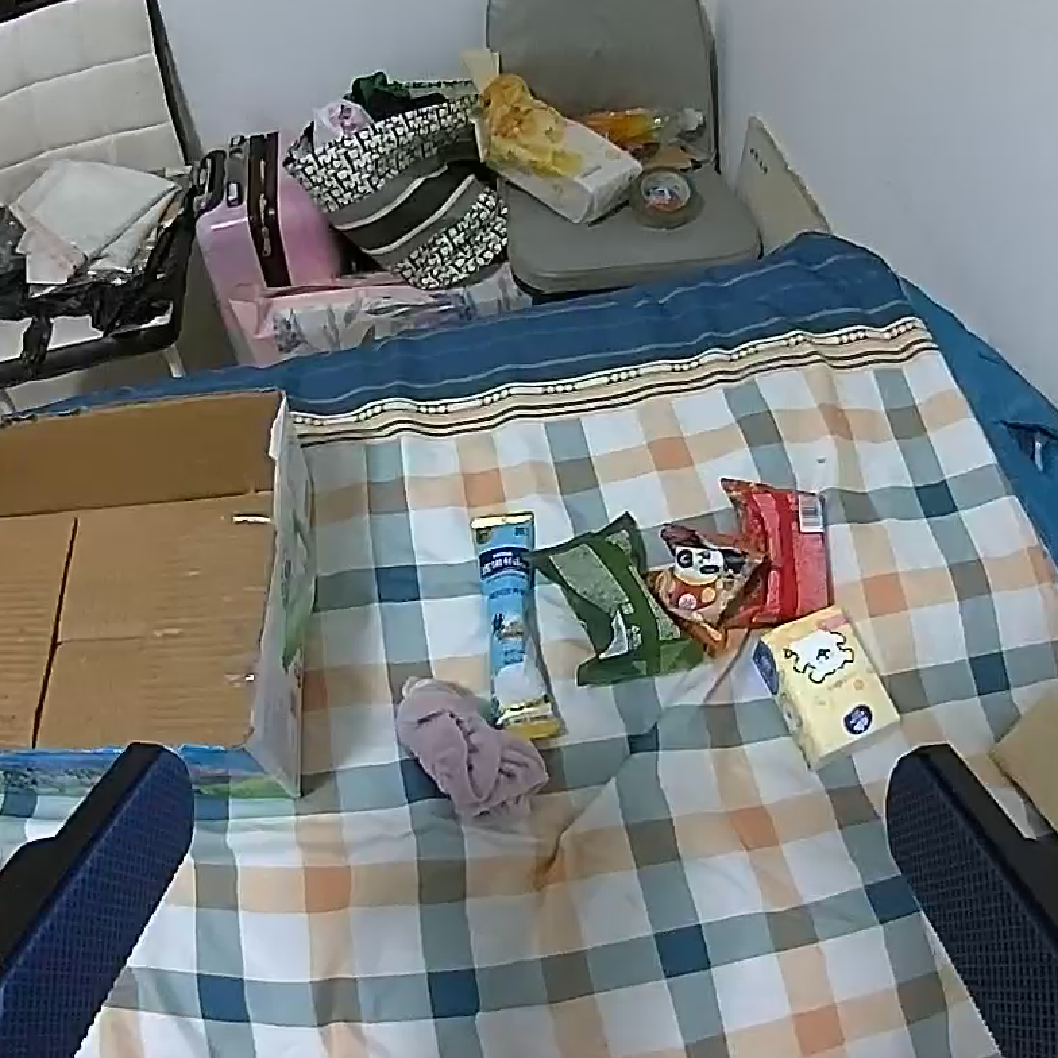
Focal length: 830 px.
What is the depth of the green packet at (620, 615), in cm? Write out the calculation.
Real size: about 10.7 cm
Edges: (585, 534), (647, 678)
Apparent size = sqrt((647 - 585)^2 + (678 - 534)^2) = 157 px
Depth = focal length * real size / apparent size = 830 * 10.7 / 157 = 56.6 cm
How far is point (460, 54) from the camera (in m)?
1.322
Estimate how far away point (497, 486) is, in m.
0.626
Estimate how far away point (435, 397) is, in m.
0.673
